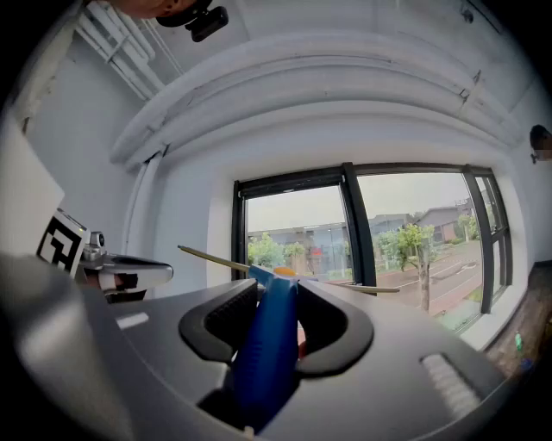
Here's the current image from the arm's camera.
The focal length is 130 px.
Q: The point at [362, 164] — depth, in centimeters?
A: 88.0 centimeters
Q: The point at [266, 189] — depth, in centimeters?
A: 97.5 centimeters
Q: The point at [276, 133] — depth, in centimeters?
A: 71.6 centimeters
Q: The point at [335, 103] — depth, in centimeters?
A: 54.1 centimeters
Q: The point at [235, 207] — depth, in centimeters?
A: 99.3 centimeters
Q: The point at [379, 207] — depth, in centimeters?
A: 81.9 centimeters
